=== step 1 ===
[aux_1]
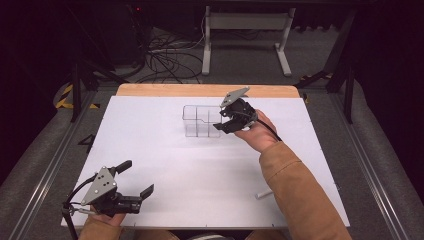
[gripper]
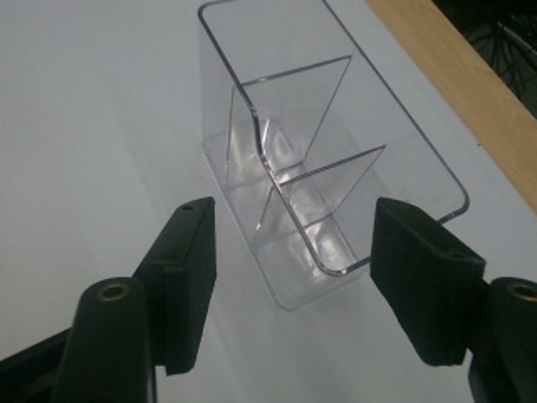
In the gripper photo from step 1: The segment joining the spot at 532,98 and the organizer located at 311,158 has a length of 172.8 centimeters.
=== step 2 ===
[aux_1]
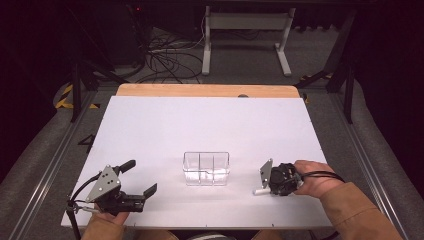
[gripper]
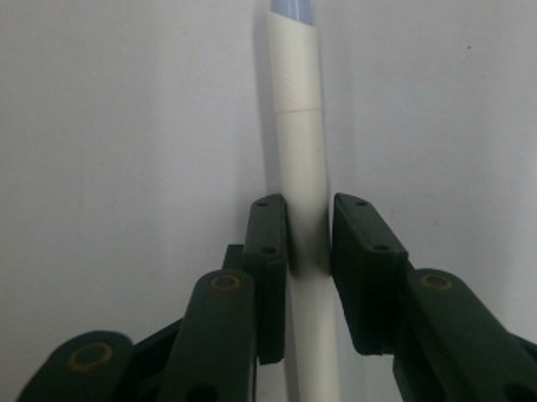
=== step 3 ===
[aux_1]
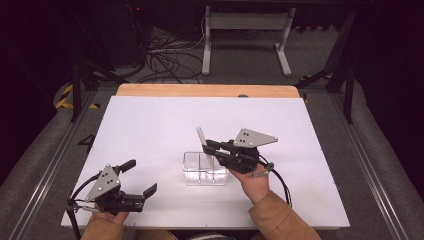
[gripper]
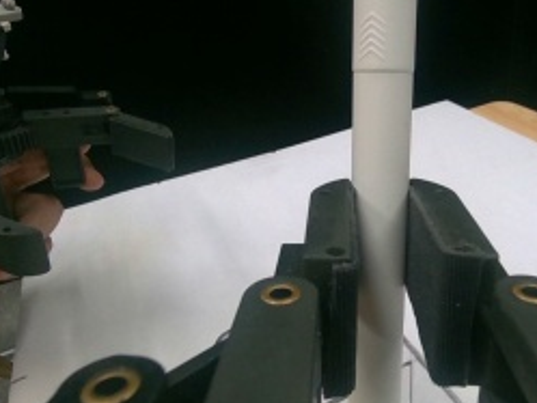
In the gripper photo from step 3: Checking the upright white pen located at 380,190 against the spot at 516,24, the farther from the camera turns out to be the spot at 516,24.
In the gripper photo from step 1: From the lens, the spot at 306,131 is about 21.8 centimeters away.
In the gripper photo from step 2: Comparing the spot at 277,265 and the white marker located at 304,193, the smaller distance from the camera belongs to the spot at 277,265.
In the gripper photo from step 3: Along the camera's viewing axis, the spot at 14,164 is 29.8 centimeters out.
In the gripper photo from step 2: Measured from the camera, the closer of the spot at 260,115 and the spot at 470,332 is the spot at 470,332.
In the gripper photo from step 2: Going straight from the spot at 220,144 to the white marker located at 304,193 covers 3.2 centimeters.
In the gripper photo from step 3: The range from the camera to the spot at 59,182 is 29.4 centimeters.
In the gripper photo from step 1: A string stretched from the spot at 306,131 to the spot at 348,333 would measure 12.1 centimeters.
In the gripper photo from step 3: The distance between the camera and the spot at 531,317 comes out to 5.9 centimeters.
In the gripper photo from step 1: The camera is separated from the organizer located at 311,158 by 23.8 centimeters.
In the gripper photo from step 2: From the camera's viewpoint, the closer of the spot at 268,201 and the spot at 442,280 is the spot at 442,280.
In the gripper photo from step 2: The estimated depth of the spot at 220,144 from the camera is 10.5 centimeters.
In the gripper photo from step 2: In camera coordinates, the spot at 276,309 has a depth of 6.9 centimeters.
